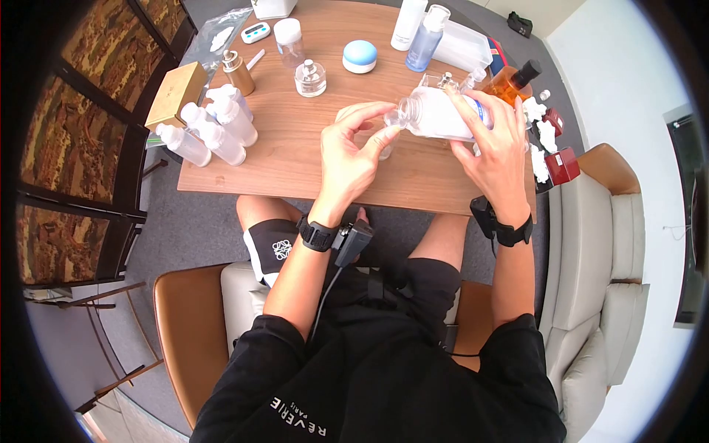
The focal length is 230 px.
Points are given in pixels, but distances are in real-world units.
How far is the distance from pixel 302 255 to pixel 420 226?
79.1 centimetres

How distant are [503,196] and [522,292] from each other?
173mm

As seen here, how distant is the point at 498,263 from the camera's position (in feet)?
1.025

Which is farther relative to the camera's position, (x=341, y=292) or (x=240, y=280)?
(x=240, y=280)

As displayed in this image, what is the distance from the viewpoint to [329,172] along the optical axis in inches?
9.88

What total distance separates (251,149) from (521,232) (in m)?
0.437

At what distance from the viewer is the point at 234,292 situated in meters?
0.532

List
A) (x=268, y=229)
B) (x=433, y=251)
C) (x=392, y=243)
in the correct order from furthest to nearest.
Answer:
(x=392, y=243), (x=433, y=251), (x=268, y=229)

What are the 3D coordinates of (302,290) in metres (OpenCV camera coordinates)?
(-0.086, 0.098, 0.306)

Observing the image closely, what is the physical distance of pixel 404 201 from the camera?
14.39 inches

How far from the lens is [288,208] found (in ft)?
1.740

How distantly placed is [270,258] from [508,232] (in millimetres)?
457

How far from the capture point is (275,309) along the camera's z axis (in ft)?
1.016

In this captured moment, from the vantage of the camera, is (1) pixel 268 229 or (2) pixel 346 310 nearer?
(2) pixel 346 310

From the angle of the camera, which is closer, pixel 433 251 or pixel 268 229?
pixel 268 229

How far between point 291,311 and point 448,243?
45.9cm

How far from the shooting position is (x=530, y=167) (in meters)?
0.414

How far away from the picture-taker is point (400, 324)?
41.4 centimetres

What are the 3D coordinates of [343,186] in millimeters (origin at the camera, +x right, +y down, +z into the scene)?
(-22, -40, 252)

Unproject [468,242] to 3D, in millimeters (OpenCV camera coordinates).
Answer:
(499, 97, 1003)

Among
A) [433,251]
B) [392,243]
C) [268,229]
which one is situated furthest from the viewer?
[392,243]

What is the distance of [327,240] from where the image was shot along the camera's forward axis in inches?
11.13

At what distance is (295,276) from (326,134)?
0.190 m
